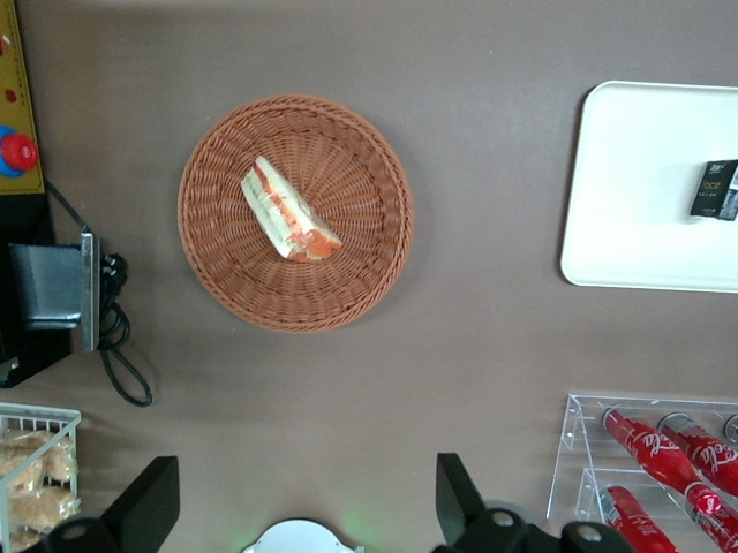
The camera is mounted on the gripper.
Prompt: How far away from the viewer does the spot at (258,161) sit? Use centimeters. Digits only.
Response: 54.9

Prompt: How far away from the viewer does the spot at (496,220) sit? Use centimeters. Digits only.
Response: 61.1

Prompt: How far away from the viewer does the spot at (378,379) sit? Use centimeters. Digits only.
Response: 66.4

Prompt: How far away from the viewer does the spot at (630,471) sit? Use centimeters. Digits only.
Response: 67.0

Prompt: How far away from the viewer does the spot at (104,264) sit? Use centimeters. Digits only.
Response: 59.0

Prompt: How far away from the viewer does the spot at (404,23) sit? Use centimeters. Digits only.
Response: 55.8

